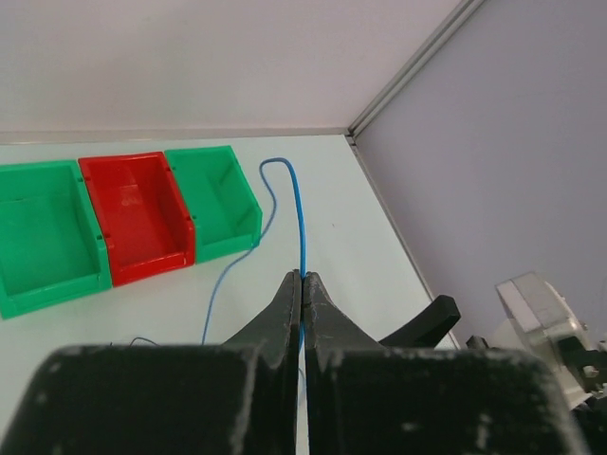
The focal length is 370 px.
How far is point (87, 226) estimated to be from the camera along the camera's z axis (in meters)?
0.490

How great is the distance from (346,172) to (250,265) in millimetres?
378

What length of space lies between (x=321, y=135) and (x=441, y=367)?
93.8cm

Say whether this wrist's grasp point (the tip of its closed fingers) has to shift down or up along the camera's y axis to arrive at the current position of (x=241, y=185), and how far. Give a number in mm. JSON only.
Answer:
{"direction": "up", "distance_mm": 96}

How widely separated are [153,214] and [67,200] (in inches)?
4.77

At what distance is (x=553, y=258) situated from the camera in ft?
2.335

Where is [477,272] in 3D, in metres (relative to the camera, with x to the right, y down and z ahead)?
(0.386, 0.095, 0.833)

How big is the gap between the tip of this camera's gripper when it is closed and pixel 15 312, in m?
0.457

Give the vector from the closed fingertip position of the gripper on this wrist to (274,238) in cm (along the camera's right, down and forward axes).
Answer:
(-6.0, -0.2, 56.4)

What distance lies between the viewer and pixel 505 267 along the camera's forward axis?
0.779m

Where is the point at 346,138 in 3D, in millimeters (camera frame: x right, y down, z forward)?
(107, -246, 995)

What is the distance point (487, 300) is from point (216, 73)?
0.733 metres

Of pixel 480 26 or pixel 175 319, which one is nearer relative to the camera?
pixel 175 319

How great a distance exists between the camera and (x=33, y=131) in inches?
22.96

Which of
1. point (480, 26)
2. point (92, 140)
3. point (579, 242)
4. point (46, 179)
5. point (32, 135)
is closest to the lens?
point (46, 179)

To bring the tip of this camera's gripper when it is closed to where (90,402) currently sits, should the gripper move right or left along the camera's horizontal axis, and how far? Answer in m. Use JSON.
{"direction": "left", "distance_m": 0.017}

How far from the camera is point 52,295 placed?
1.501 ft

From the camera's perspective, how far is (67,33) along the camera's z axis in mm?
465

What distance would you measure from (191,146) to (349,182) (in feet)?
1.241

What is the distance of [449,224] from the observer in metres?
0.864

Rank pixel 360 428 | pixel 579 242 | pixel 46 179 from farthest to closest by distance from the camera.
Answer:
1. pixel 579 242
2. pixel 46 179
3. pixel 360 428

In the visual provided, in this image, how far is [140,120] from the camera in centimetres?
66.3

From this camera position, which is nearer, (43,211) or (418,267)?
(43,211)

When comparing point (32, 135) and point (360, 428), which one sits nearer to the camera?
point (360, 428)

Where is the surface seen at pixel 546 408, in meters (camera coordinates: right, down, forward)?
(0.020, 0.015, 0.031)

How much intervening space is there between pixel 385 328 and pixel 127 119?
24.66 inches

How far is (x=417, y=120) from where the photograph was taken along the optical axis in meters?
0.878
